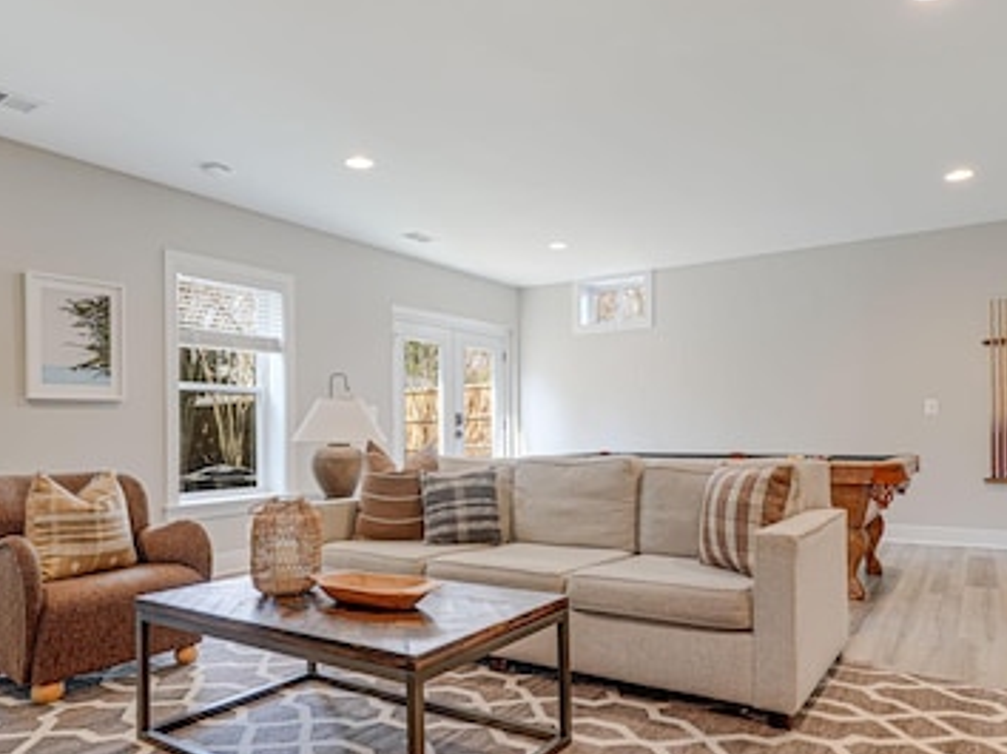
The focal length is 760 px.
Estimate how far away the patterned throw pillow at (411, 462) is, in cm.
403.1
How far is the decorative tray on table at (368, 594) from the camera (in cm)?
228.1
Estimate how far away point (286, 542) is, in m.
2.425
